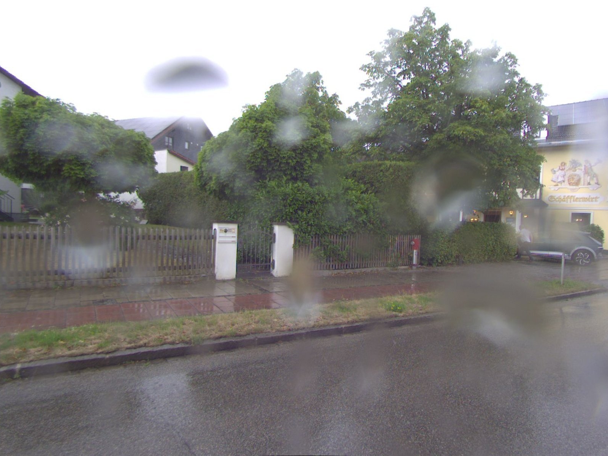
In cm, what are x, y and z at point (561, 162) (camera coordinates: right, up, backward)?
(1668, 409, -2405)

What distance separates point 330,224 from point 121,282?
5375 mm

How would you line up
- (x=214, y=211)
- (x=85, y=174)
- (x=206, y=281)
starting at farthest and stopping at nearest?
(x=214, y=211)
(x=85, y=174)
(x=206, y=281)

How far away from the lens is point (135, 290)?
24.9 feet

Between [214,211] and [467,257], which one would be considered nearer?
[467,257]

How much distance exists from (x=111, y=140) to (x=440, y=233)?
430 inches

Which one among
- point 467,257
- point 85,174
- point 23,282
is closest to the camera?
point 23,282

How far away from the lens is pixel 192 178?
11.2 m

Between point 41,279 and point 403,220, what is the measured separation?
9635mm

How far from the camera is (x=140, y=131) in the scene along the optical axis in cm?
1121

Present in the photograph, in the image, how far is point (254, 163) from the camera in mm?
9453

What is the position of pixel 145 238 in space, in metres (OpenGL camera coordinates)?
(-3.29, -0.21, -7.79)

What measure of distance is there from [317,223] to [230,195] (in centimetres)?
275

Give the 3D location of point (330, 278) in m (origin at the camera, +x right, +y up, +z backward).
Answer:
(0.74, -1.35, -10.28)

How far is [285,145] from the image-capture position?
9.30m

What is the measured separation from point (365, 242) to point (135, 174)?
23.6 ft

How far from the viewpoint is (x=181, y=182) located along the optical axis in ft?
67.3

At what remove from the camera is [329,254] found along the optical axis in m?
10.5

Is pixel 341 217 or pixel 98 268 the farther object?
pixel 341 217

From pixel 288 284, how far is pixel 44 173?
26.4 ft

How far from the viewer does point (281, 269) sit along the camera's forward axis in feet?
31.3

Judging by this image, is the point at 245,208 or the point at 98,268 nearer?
the point at 98,268

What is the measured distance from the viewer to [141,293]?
773cm
